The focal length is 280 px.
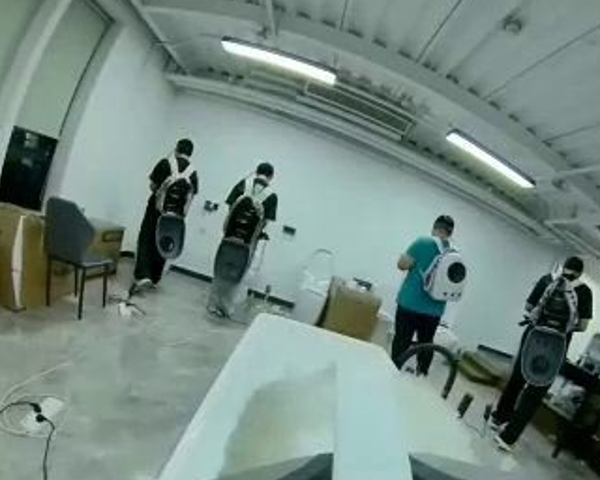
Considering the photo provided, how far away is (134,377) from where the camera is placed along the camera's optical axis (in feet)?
4.543

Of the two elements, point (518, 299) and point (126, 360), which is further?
point (518, 299)

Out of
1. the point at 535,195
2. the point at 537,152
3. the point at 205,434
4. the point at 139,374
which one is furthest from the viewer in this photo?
the point at 535,195

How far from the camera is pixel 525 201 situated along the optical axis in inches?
129.80

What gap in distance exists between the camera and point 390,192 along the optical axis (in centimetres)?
373.4

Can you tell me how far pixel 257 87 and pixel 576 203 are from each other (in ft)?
13.530

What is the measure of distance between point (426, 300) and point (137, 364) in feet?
6.917

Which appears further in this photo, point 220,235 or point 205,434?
point 220,235

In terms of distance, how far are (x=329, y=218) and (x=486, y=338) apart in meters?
3.061

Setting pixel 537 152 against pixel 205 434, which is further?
pixel 537 152

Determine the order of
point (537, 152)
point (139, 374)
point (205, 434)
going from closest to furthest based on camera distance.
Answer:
1. point (205, 434)
2. point (139, 374)
3. point (537, 152)

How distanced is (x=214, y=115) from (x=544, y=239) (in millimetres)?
5173

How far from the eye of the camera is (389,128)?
128.11 inches

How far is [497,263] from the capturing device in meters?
3.642

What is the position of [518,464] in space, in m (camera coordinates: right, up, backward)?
(1.546, -1.543, -1.220)

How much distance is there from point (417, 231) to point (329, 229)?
119.9cm

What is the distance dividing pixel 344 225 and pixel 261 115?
1.800m

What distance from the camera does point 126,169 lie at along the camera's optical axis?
3371mm

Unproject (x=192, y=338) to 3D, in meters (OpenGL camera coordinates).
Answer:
(-0.869, -0.732, -2.126)

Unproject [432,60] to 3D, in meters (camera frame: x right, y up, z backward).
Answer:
(1.050, 1.623, -2.238)

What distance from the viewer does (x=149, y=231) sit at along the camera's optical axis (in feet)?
9.567

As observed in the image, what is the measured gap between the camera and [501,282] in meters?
3.638

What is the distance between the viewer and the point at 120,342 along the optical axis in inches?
66.89
